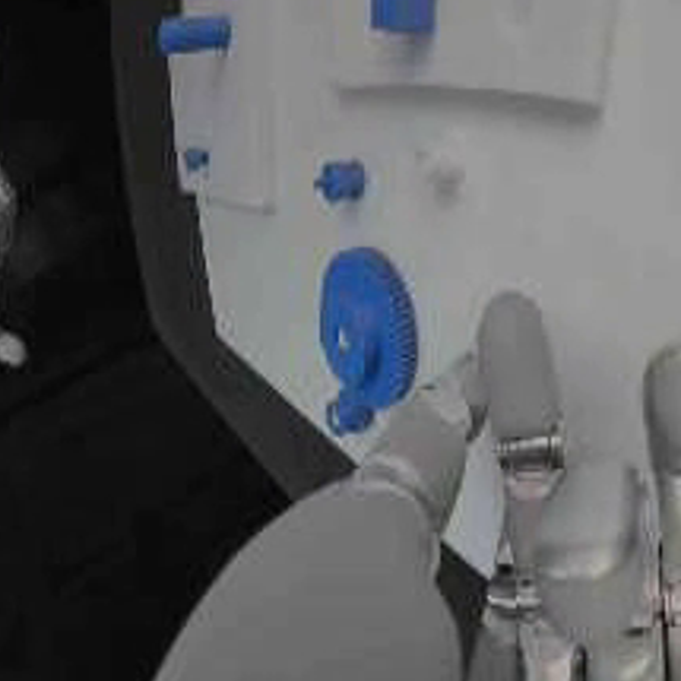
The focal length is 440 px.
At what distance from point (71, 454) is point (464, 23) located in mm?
1149

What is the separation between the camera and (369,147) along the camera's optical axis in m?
0.18

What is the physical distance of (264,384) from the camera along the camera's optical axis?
14.31 inches

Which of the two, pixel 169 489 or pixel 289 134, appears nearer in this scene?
pixel 289 134

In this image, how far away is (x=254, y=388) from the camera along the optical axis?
38.8 centimetres

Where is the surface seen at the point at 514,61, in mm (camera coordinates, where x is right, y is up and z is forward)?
(44, 66, 112)

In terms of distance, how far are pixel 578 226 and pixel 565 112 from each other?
2.7 centimetres

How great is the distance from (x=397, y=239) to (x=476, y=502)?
0.321 feet

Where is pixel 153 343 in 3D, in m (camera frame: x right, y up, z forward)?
(-0.612, 0.019, 1.405)

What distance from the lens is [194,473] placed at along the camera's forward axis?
0.98 m

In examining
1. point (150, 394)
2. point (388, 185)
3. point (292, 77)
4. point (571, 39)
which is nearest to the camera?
point (571, 39)

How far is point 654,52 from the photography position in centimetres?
8.6

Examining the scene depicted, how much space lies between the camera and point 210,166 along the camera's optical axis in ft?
0.97

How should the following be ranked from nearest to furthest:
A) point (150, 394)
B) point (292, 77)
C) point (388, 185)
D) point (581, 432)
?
point (581, 432)
point (388, 185)
point (292, 77)
point (150, 394)

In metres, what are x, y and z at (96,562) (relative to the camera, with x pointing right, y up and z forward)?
(-0.499, -0.306, 0.757)

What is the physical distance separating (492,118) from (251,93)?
146 mm

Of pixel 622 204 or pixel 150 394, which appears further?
pixel 150 394

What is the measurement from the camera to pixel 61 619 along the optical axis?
2.135ft

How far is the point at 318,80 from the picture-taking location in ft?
0.65

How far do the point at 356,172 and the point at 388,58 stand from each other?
0.04 meters

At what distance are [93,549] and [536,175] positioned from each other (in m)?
0.93

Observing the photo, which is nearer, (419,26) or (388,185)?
(419,26)

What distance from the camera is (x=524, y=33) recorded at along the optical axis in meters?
0.11
